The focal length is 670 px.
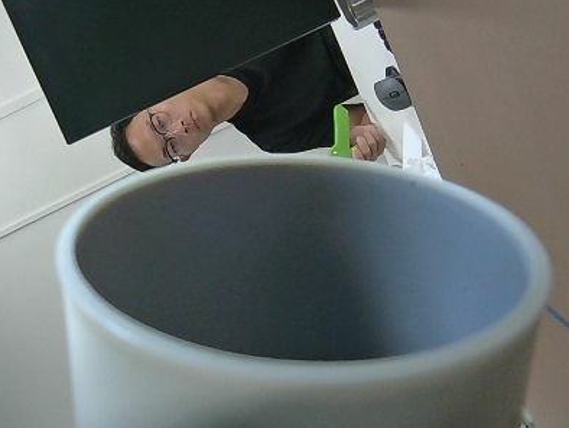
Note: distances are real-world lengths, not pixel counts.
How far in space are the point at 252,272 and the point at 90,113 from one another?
572 millimetres

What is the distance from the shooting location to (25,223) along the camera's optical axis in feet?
8.65

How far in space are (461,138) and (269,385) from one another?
59.3 cm

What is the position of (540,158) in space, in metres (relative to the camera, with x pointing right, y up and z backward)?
(0.184, 0.041, -0.497)

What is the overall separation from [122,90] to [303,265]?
570mm

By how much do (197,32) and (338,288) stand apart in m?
0.58

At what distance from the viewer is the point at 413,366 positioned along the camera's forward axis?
8.5 centimetres

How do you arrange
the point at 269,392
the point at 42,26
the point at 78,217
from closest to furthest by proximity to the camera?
the point at 269,392 < the point at 78,217 < the point at 42,26

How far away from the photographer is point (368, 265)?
0.15 metres

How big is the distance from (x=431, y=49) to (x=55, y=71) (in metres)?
0.38

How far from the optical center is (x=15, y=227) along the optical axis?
2.64 metres

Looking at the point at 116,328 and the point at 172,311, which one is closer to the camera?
the point at 116,328

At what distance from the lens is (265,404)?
77 millimetres

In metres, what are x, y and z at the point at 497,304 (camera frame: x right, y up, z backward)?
(0.040, -0.017, -0.133)

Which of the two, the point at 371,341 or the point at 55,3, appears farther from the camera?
the point at 55,3

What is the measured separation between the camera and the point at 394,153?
1374mm

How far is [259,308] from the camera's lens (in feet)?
0.50

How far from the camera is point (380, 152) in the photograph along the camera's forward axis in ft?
4.63

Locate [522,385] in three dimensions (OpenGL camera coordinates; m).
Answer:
(0.039, -0.028, -0.117)

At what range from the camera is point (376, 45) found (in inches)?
44.43

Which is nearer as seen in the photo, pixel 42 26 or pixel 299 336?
pixel 299 336

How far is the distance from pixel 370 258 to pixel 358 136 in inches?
51.26

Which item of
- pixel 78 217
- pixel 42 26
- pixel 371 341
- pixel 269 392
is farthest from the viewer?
pixel 42 26
